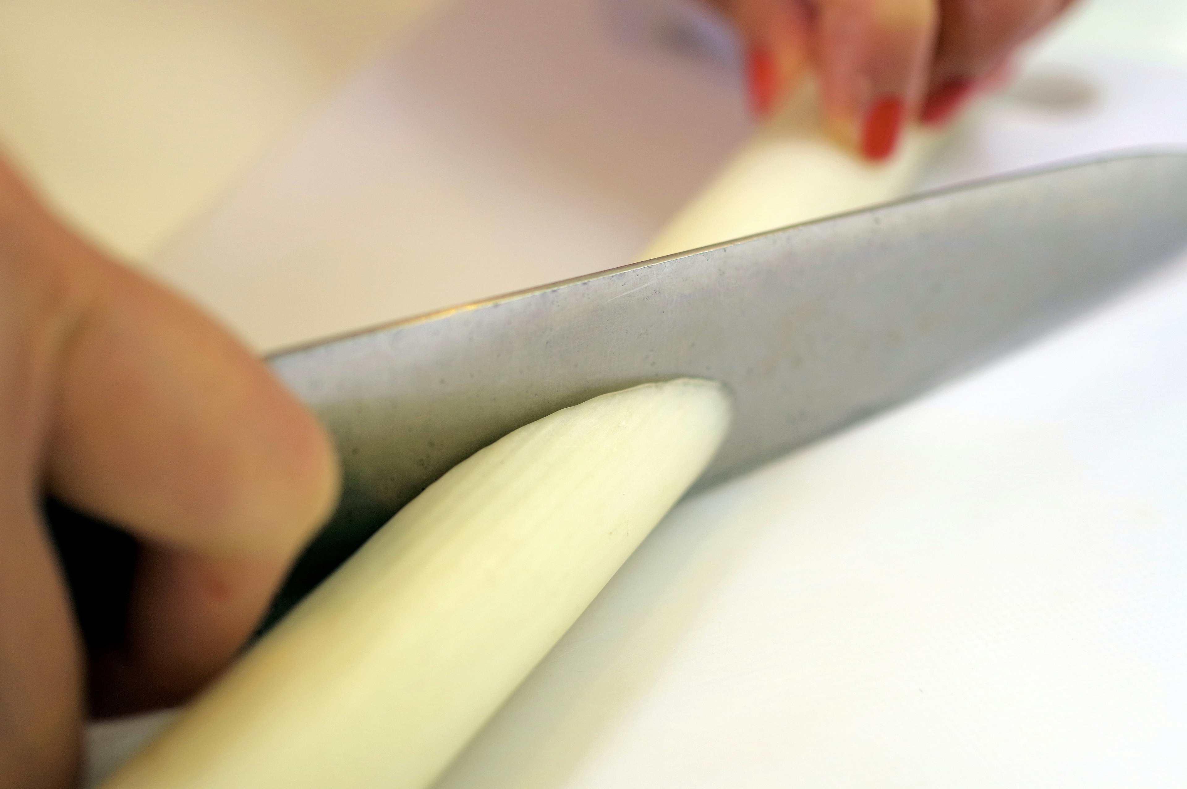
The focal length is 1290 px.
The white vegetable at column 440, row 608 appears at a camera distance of 16.3 centimeters.
